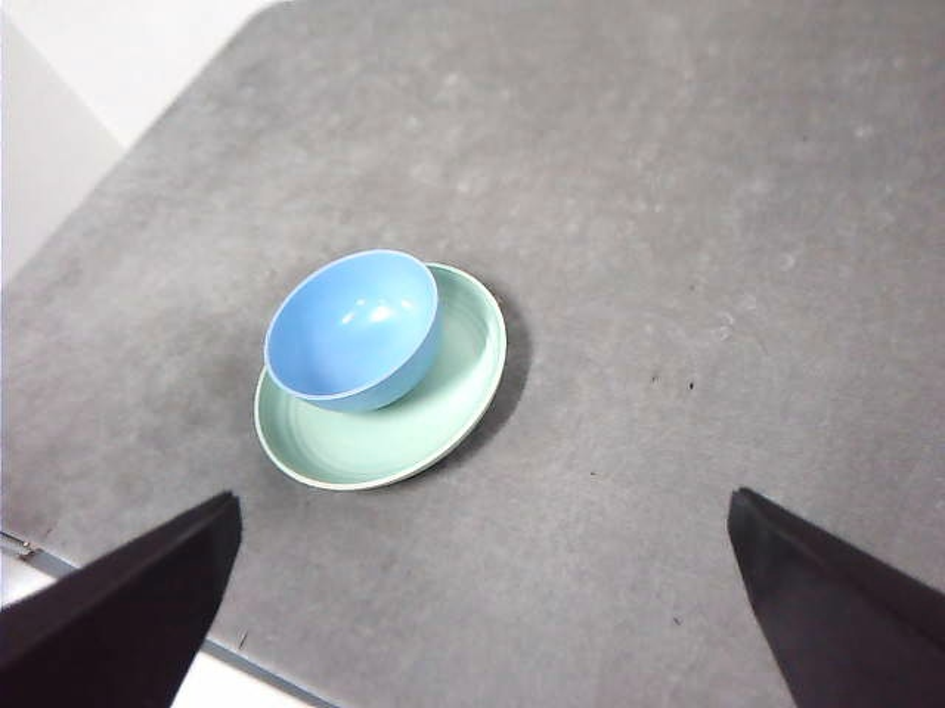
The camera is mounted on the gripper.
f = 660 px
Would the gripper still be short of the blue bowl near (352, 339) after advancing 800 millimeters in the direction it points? no
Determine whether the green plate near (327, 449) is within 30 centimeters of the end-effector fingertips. no
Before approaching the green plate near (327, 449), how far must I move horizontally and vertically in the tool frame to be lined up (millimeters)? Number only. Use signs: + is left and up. +115, -170
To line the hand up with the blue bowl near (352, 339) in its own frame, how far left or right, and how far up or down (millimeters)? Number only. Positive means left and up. +104, -108
